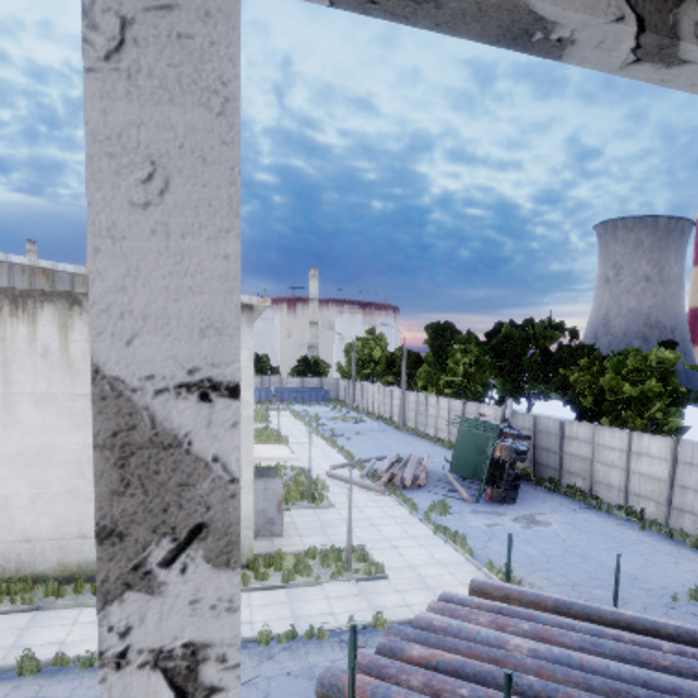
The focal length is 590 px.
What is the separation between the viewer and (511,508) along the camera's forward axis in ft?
84.3

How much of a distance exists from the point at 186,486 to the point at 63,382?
17.0 m

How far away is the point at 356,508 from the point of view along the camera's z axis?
25734mm

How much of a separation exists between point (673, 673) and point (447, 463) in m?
33.1

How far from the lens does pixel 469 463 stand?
1254 inches

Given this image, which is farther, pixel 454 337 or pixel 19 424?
pixel 454 337

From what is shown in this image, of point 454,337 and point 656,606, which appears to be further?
point 454,337

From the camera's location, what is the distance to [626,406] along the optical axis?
28115 millimetres

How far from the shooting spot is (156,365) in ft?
5.78

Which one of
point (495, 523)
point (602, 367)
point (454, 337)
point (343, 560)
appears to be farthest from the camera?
point (454, 337)

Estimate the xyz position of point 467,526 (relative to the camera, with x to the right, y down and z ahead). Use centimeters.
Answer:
(480, 723, 2264)

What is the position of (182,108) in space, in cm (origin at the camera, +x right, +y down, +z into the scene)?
(-43, -63, 180)

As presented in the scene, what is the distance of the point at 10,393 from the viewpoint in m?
17.0

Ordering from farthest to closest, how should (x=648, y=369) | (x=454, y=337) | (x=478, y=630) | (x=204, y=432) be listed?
(x=454, y=337) > (x=648, y=369) > (x=478, y=630) > (x=204, y=432)

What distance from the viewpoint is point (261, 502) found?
21091 millimetres

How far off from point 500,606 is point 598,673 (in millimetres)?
1605

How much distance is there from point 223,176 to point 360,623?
45.7ft

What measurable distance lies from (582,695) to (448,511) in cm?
2106

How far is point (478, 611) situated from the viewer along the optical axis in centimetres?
639

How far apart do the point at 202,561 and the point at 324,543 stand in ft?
65.3

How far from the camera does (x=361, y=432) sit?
54.6m

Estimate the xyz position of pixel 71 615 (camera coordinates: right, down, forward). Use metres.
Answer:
(-6.71, 6.66, 14.95)

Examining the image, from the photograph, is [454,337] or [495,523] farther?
[454,337]
